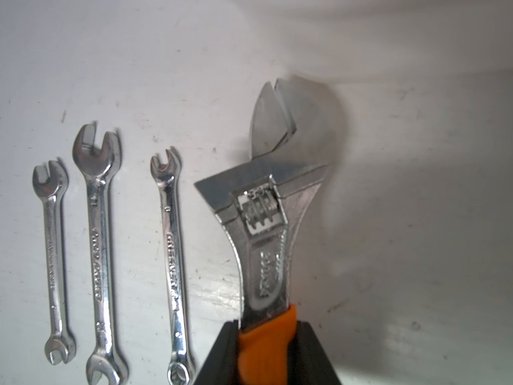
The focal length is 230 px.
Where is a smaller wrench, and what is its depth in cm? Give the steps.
Position in the image: (51, 185)
Endpoints: (49, 161), (58, 362)
Size in pixels = sqrt((58 - 49)**2 + (362 - 161)**2) = 201 px
Physical size ~ 12.1 cm
Depth = focal length * physical size / size in pixels = 230 * 12.1 / 201 = 13.8 cm
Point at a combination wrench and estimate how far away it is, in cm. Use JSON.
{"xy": [98, 164], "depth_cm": 13.0}
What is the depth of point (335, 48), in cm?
9.6
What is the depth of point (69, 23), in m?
0.135
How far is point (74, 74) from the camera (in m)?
0.136
